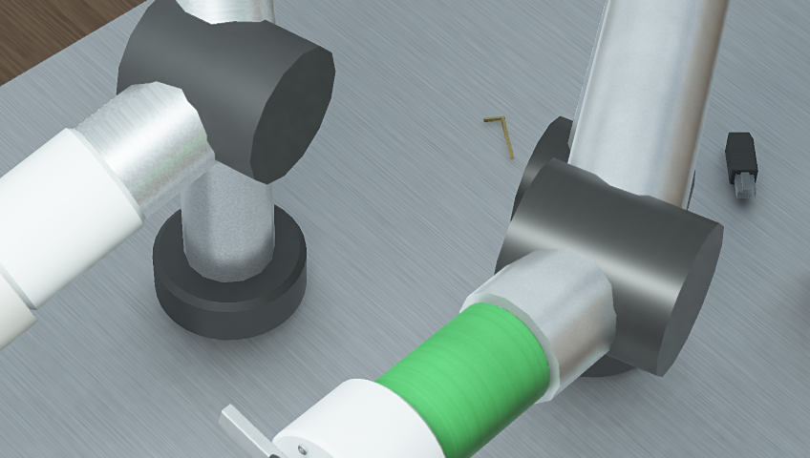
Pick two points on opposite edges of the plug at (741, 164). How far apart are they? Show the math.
Physical span ≈ 2.0 cm
Edge pixels: (727, 167), (757, 162)
Span in the image = sqrt((757 - 727)^2 + (167 - 162)^2) = 30 px
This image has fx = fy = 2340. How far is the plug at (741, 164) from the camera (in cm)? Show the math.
Depth = focal length * physical span / span in the image = 2340 * 2.0 / 30 = 156.0 cm
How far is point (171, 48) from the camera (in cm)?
108.0
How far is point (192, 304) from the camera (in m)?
1.386
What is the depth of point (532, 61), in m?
1.568
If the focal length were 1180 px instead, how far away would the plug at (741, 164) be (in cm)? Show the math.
Depth = focal length * physical span / span in the image = 1180 * 2.0 / 30 = 78.7 cm
